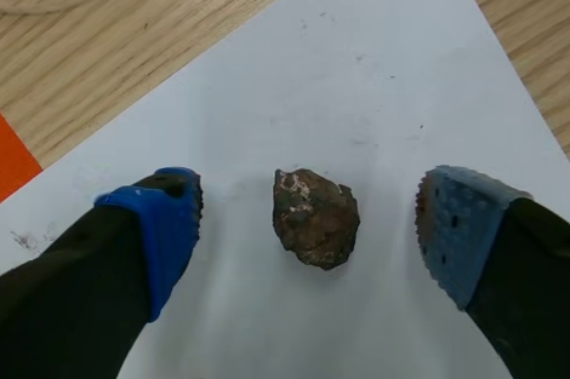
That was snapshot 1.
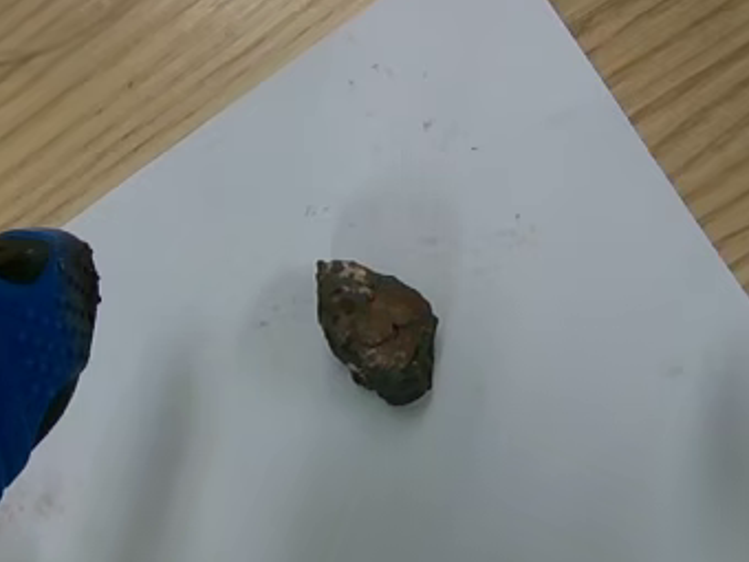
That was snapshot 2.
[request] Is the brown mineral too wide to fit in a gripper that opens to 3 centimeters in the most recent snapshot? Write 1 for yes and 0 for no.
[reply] 0
